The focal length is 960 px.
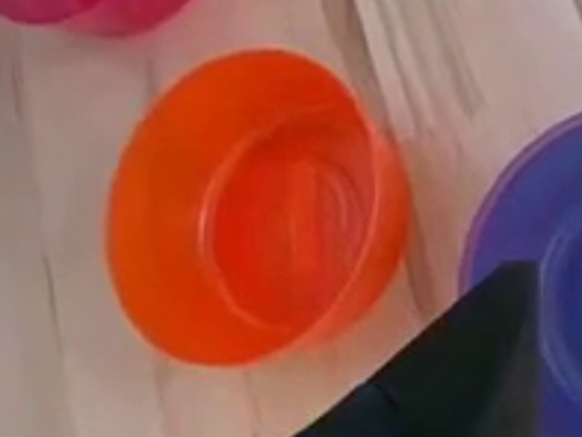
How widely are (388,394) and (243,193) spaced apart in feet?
1.164

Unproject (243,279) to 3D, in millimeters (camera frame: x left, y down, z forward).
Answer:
(17, 24, 419)

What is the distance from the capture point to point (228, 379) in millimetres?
415

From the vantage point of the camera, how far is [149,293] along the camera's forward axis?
397mm

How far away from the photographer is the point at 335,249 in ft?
1.307

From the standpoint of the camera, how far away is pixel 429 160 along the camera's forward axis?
0.383m

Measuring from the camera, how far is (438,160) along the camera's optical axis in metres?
0.380

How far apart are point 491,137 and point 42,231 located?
223 mm

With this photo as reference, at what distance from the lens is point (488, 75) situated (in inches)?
14.76

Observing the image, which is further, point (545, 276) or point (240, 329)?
point (240, 329)

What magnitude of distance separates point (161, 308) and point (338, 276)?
67mm

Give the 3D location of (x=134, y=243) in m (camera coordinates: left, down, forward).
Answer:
(0.057, 0.009, 0.404)

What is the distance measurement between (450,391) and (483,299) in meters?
0.021

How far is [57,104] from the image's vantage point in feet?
1.640

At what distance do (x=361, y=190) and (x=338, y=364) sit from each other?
6.9 centimetres

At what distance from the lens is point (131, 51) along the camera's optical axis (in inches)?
18.96

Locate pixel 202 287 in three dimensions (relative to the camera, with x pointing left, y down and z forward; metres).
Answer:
(0.033, 0.027, 0.416)

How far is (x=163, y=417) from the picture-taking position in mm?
429

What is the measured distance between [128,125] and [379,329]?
0.164m
